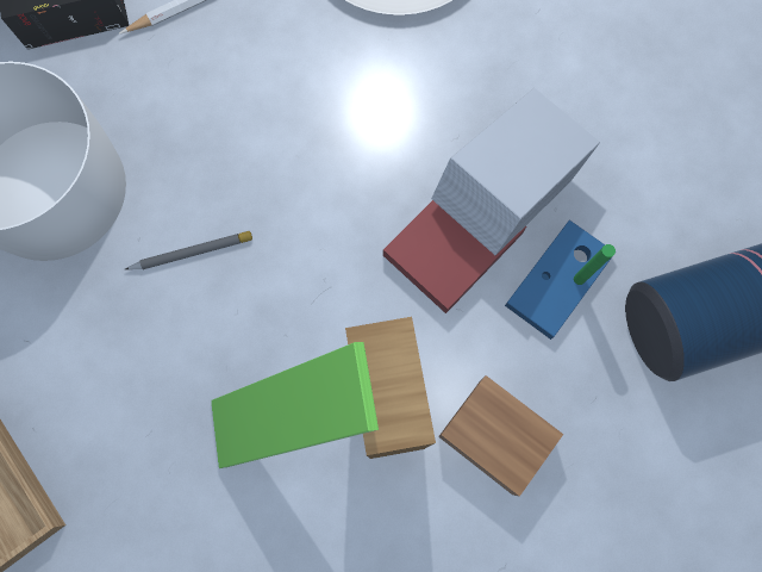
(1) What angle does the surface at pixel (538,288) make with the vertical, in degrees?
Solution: 90
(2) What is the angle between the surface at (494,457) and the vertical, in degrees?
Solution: 90
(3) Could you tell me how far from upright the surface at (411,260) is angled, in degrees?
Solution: 90
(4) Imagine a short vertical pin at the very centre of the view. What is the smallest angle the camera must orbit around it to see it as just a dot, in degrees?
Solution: 14
